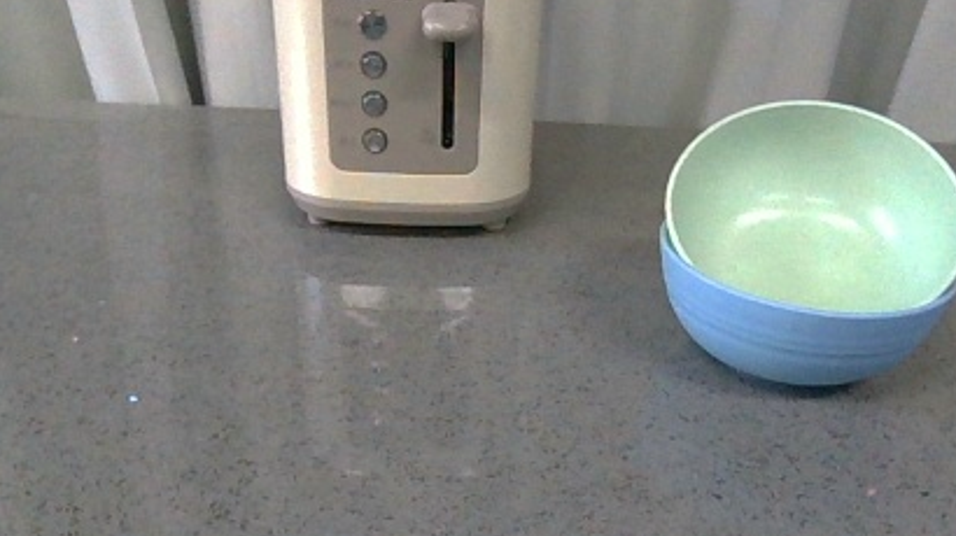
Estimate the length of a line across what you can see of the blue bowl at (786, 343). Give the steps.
Physical size ≈ 10.8 cm
Edge pixels: (670, 296), (920, 342)
Size in pixels = √((920 - 670)² + (342 - 296)²) = 254 px
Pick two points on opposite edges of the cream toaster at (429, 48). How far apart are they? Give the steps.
Physical size ≈ 14.3 cm
Edge pixels: (276, 43), (537, 52)
Size in pixels = √((537 - 276)² + (52 - 43)²) = 261 px
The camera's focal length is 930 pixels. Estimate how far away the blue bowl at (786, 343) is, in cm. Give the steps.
Distance = focal length · physical size / size in pixels = 930 · 10.8 / 254 = 39.5 cm
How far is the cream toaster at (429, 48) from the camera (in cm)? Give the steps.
Distance = focal length · physical size / size in pixels = 930 · 14.3 / 261 = 51.0 cm
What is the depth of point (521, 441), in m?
0.389
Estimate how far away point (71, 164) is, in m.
0.661
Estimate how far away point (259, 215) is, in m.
0.592
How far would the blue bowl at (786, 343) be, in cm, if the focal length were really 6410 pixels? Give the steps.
Distance = focal length · physical size / size in pixels = 6410 · 10.8 / 254 = 272.6 cm
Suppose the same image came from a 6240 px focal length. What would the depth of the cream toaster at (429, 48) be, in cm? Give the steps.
Distance = focal length · physical size / size in pixels = 6240 · 14.3 / 261 = 341.9 cm
